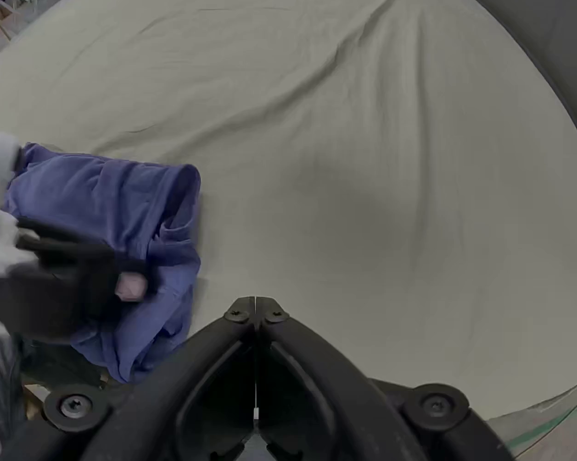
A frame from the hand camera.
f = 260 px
Question: How far is point <70, 89> from where the picture was taken in centimeters?
Answer: 28.5 centimeters.

Question: How far is point <164, 5> from where the picture was taken in centimeters?
Answer: 39.7 centimeters.

Question: How far is point <439, 188> from where the picture was taken in centimeters?
Answer: 24.0 centimeters.

Question: How far is point <183, 131> from where the picture was taken in centimeters?
Answer: 25.2 centimeters.

Question: How far is point <474, 286> from where the picture was taken in centimeters?
Answer: 20.6 centimeters.

Question: How far is point <272, 96> from where the picture was taken in centimeters?
Answer: 27.4 centimeters.

Question: the depth at point <435, 295> in centimeters?
Answer: 20.4 centimeters.

Question: From point <183, 131>, how far is point <439, 188> in centimeters?
Answer: 27.9 centimeters.

